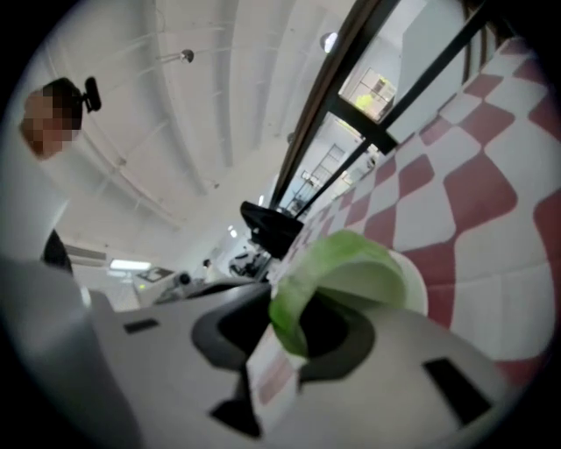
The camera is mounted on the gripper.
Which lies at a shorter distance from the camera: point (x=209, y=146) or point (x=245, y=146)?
Point (x=209, y=146).
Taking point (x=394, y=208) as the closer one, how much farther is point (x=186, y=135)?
About 1.88 metres.
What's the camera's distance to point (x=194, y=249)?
About 3.66 metres.
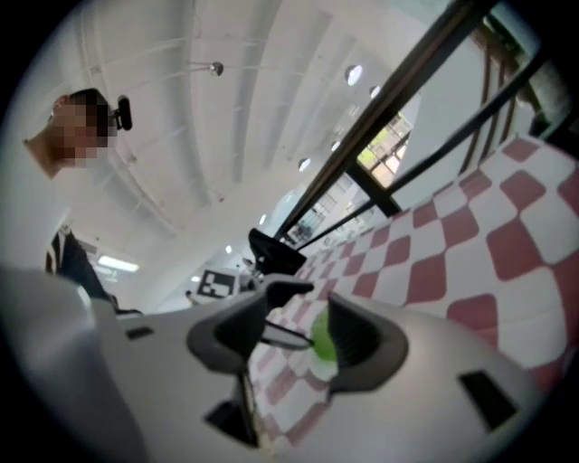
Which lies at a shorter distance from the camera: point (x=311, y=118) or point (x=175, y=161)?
Point (x=175, y=161).
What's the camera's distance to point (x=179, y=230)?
About 3.37 metres.
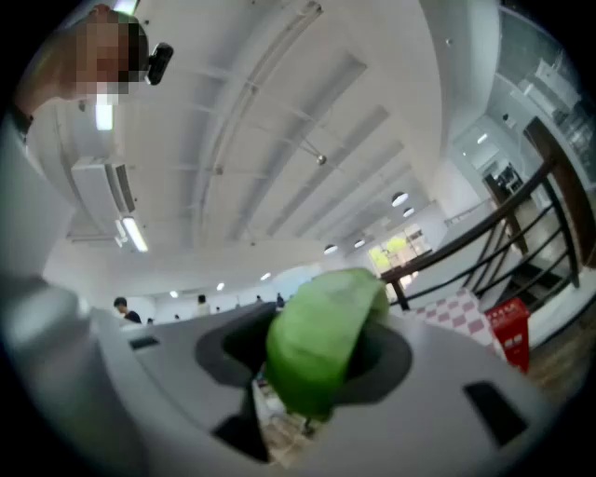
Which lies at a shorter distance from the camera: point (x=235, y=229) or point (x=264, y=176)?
Point (x=264, y=176).
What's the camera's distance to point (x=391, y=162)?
About 3.55 metres.
